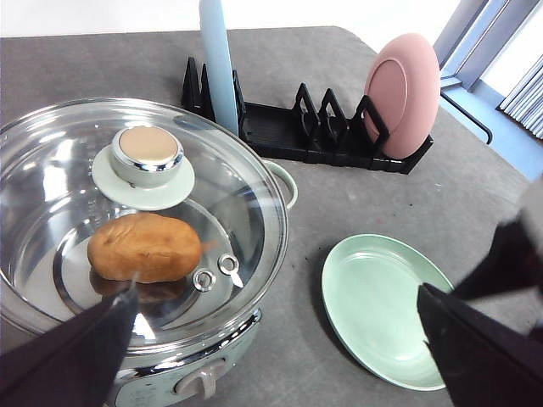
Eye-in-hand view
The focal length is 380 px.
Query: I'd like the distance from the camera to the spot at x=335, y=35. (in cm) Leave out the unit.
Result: 105.6
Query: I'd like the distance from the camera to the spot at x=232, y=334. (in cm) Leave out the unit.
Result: 27.7
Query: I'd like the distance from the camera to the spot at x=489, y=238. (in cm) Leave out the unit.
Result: 66.8
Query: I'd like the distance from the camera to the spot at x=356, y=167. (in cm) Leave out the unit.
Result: 67.5
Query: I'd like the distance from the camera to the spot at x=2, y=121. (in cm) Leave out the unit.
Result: 48.8
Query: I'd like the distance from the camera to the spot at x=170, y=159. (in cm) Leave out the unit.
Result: 26.7
